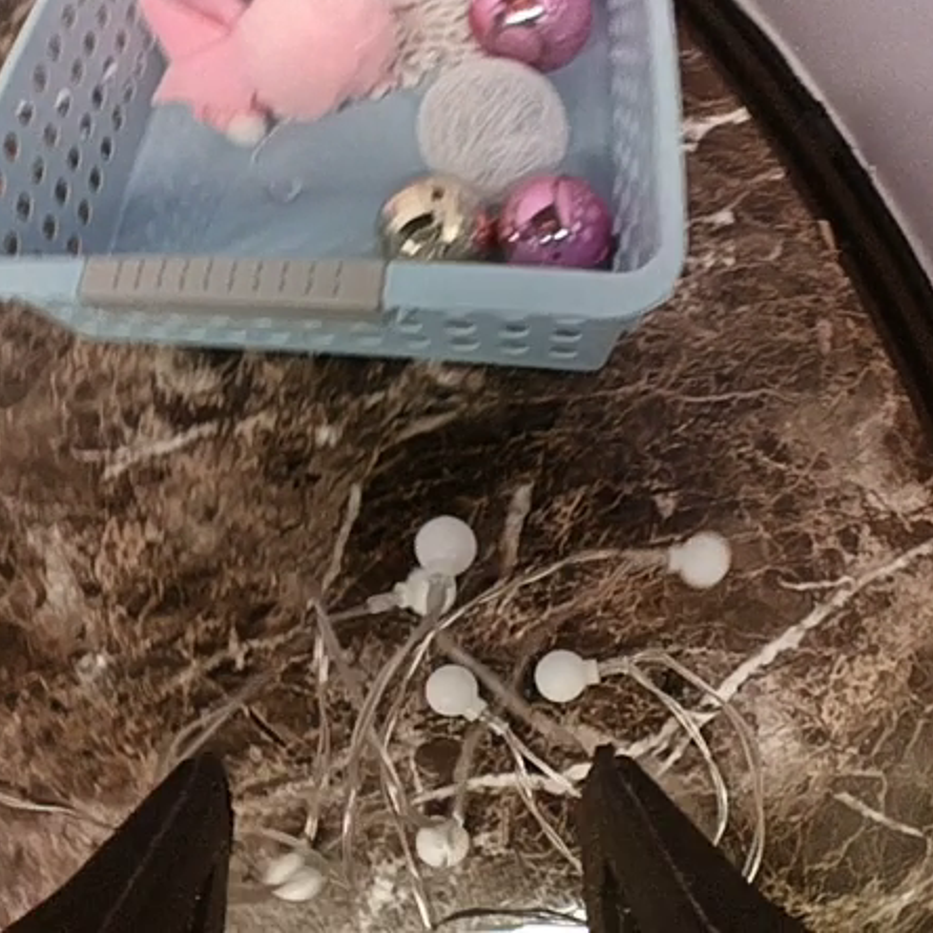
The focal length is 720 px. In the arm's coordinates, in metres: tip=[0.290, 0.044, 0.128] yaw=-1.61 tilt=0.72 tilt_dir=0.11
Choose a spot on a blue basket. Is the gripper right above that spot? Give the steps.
Blue basket: pixel (97, 209)
Going straight down, the gripper lands at: (460, 702)
Offset right in the image ≈ -0.133 m
Offset up in the image ≈ 0.175 m
Image right, in the arm's axes = (cos(yaw), sin(yaw)) = (cos(-1.61), sin(-1.61)) = (-0.039, -0.999)
Image up, in the arm's axes = (-sin(yaw), cos(yaw)) = (0.999, -0.039)
Move = offset right × image right + offset up × image up = -0.133 × (-0.039, -0.999) + 0.175 × (0.999, -0.039) = (0.180, 0.126) m
New position = tip + move = (0.290, 0.044) + (0.180, 0.126) = (0.470, 0.170) m
Distance to move = √(0.180² + 0.126²) = 0.220 m
Lined up (within 0.02 m)? 0.220 ≥ 0.02, so no
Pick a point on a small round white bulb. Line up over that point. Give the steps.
Small round white bulb: pixel (444, 545)
Going straight down, the gripper lands at: (460, 702)
Offset right in the image ≈ -0.004 m
Offset up in the image ≈ 0.049 m
Image right, in the arm's axes = (cos(yaw), sin(yaw)) = (cos(-1.61), sin(-1.61)) = (-0.039, -0.999)
Image up, in the arm's axes = (-sin(yaw), cos(yaw)) = (0.999, -0.039)
Move = offset right × image right + offset up × image up = -0.004 × (-0.039, -0.999) + 0.049 × (0.999, -0.039) = (0.049, 0.002) m
New position = tip + move = (0.290, 0.044) + (0.049, 0.002) = (0.339, 0.046) m
Distance to move = √(0.049² + 0.002²) = 0.049 m
Lined up already (within 0.02 m)? 0.049 ≥ 0.02, so no
